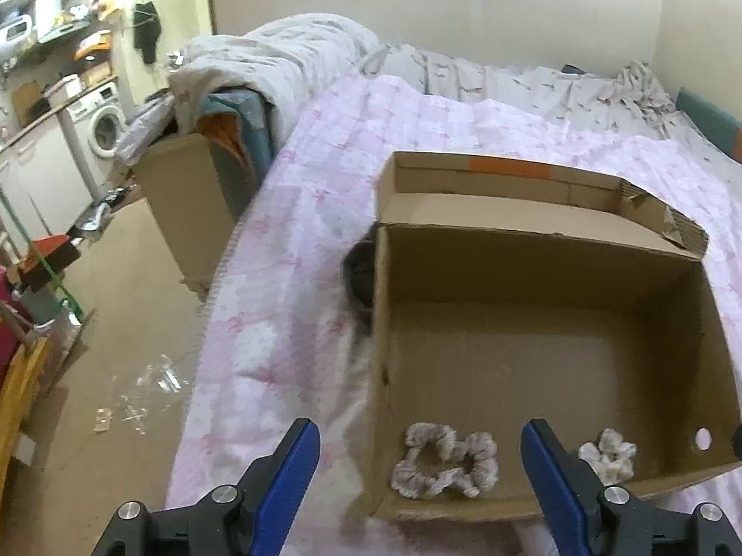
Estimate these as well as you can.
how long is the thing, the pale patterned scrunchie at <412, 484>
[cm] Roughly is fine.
7cm
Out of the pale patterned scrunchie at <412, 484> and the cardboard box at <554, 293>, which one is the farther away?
the cardboard box
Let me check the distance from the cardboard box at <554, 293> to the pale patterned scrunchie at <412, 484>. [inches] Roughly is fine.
8in
